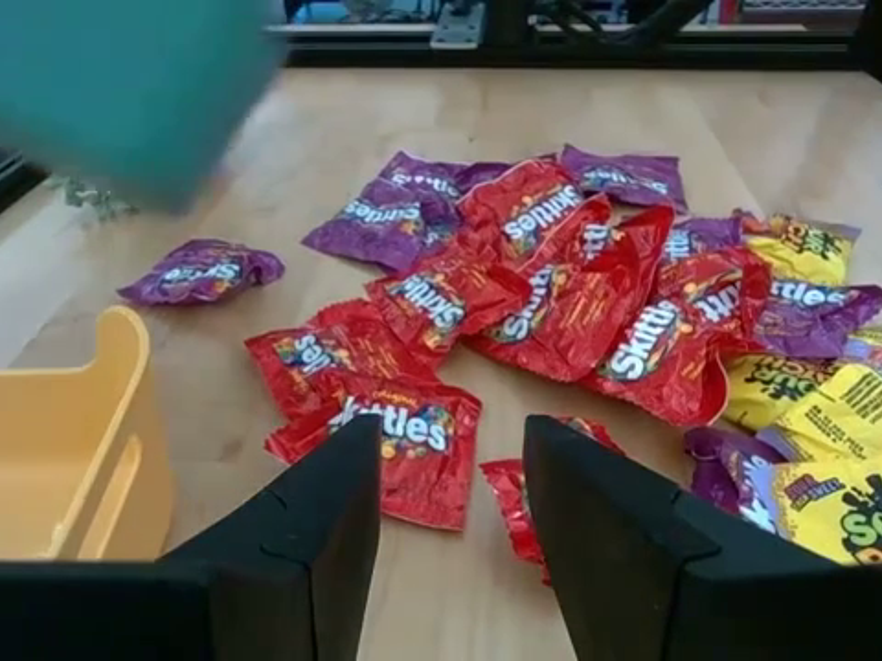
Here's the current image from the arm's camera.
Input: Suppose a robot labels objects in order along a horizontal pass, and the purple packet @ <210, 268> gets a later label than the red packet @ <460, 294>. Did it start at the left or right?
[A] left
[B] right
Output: B
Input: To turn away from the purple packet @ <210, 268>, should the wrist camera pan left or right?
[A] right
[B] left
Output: A
